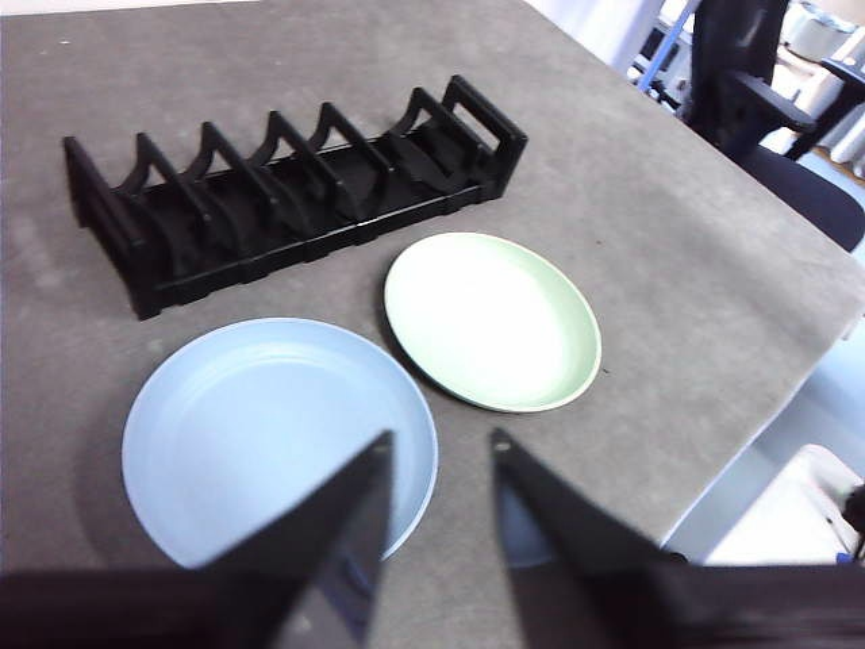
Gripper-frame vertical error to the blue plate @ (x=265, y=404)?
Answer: 13.5 cm down
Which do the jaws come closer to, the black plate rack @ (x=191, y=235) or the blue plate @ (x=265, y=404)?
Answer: the blue plate
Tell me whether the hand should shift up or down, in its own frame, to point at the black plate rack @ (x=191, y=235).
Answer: down
